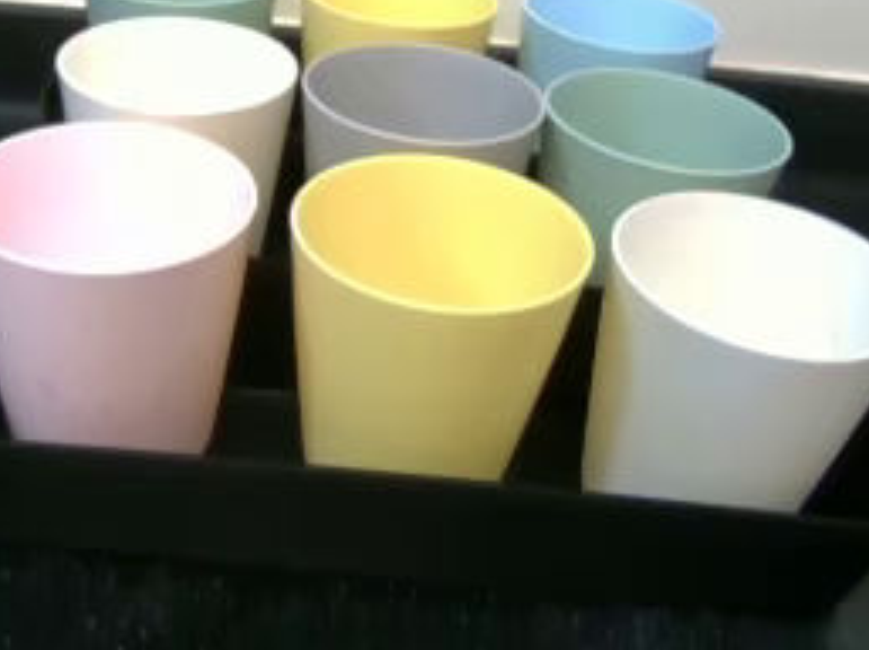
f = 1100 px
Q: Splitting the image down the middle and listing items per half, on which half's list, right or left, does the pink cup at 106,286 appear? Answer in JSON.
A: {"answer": "left"}
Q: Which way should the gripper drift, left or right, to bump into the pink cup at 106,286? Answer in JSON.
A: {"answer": "left"}
